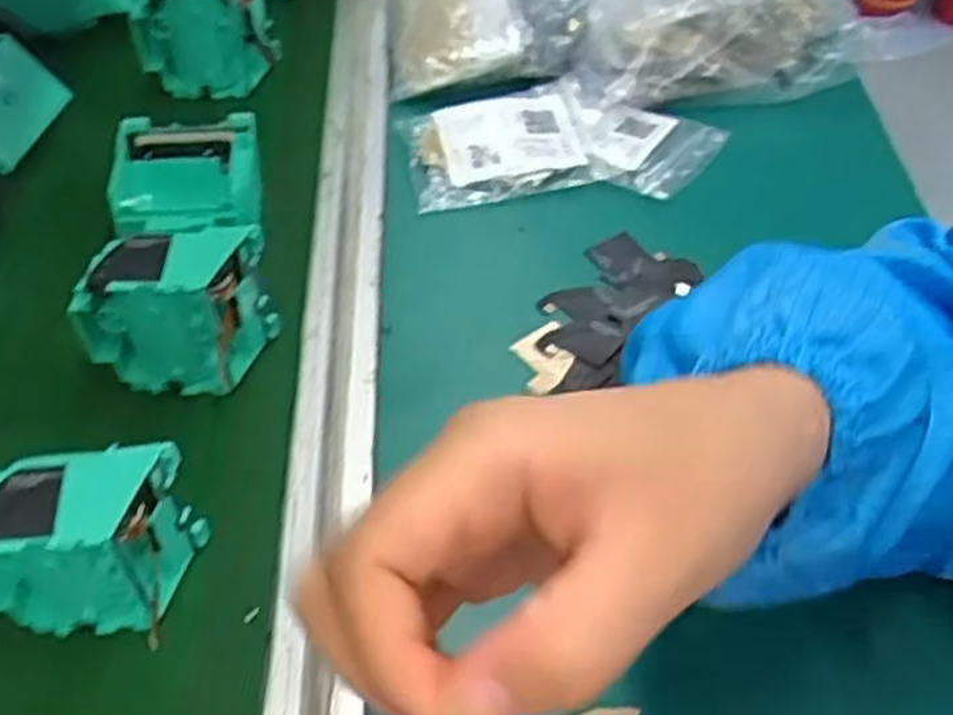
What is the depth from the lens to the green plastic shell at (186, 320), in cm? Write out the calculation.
Edge pixels: (67, 312), (277, 312)
Actual size parallel to the image plane ≈ 9.6 cm
Size in the image = 277 - 67 = 210 px
Focal length ≈ 900 px
Depth = focal length · actual size / size in the image = 900 · 9.6 / 210 = 41.1 cm
